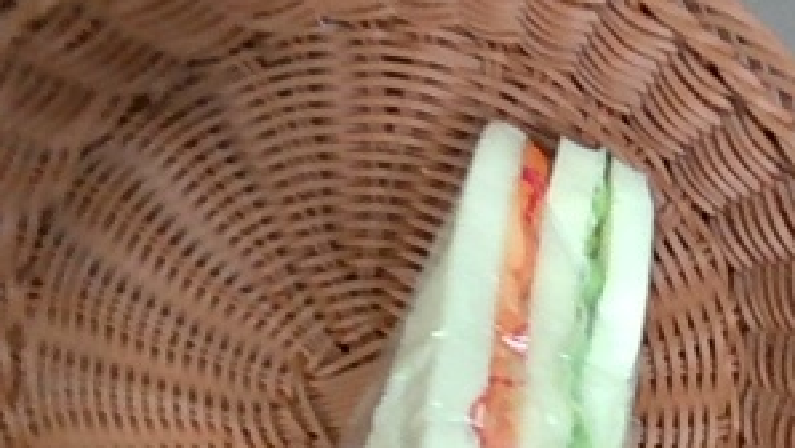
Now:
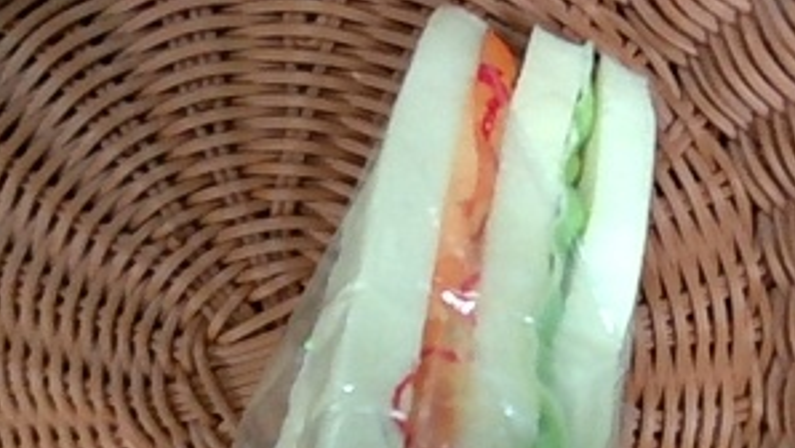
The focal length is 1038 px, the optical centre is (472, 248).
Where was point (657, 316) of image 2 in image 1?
[656, 353]
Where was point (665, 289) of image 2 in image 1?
[662, 332]
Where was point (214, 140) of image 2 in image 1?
[315, 220]
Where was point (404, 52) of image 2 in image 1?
[461, 153]
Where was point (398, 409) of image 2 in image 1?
[475, 419]
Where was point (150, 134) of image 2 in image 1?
[265, 216]
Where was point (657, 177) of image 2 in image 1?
[655, 247]
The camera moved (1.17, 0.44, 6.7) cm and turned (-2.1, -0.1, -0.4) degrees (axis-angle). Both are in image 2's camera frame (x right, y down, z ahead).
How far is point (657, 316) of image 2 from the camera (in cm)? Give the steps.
In image 1: (656, 353)
Lens distortion: small
With the camera's turn undone = (656, 353) rotated by (2.1, 0.1, 0.4) degrees = (657, 316)
Disparity in x = 657 - 657 = 0 px, too small to triangulate
Depth by eye ≈ 23.0 cm
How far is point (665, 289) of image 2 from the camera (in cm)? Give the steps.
In image 1: (662, 332)
Lens distortion: small
With the camera's turn undone = (662, 332) rotated by (2.1, 0.1, 0.4) degrees = (663, 295)
Disparity in y = 295 - 289 = 6 px, too small to triangulate
Depth by eye ≈ 23.0 cm
